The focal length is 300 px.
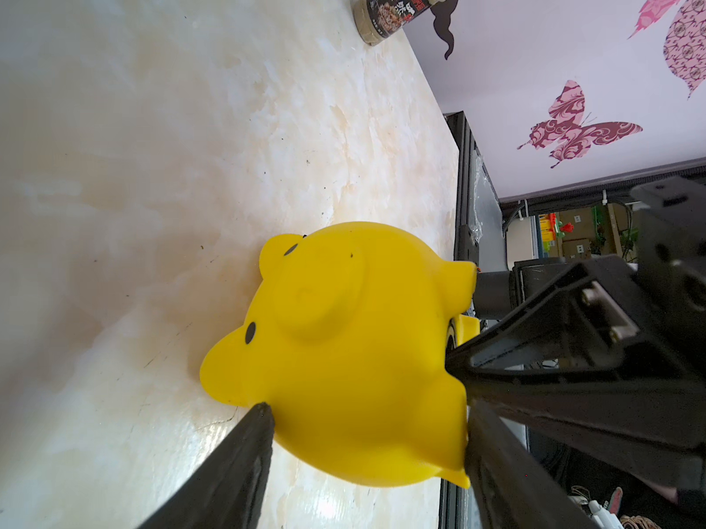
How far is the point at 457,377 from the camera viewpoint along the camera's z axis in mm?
126

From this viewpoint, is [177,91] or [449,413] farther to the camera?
[177,91]

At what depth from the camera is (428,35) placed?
430mm

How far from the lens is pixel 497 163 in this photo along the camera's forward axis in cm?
62.1

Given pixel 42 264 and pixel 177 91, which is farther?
pixel 177 91

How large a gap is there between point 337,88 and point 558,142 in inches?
21.02

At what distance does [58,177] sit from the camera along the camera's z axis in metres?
0.103

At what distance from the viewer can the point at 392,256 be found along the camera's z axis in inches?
4.55

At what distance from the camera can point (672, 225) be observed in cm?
9.2

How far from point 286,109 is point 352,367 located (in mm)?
156

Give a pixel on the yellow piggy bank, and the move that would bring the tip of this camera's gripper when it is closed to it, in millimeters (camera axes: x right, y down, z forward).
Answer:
(342, 321), offset (-7, -29, 7)

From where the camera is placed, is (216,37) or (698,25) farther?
(698,25)

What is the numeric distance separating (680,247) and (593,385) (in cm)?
5.0

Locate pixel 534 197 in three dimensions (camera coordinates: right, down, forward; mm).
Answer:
(430, -150, 680)

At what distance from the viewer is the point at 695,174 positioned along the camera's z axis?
0.534m

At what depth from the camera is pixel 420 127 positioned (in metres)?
0.348

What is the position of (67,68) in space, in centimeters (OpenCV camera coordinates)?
(-10.1, -6.5, 10.7)

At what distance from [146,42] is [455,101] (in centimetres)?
51.0
